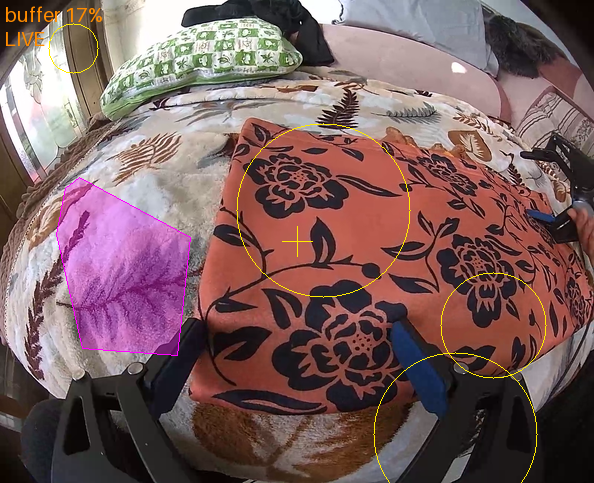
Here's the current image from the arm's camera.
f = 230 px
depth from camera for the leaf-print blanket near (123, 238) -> Approximately 15.2 centimeters.
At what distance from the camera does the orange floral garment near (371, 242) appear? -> Approximately 13.6 centimeters.
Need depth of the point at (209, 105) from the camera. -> Approximately 35.2 centimeters.
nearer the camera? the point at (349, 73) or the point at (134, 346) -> The point at (134, 346).
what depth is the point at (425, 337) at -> Approximately 10.1 centimeters.
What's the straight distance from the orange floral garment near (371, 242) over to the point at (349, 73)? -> Approximately 59.2 centimeters.
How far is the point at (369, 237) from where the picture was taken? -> Approximately 13.8 centimeters.
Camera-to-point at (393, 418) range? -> Approximately 10.1 centimeters.
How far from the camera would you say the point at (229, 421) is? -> Approximately 10.1 centimeters.
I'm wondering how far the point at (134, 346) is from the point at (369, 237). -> Approximately 16.7 centimeters.
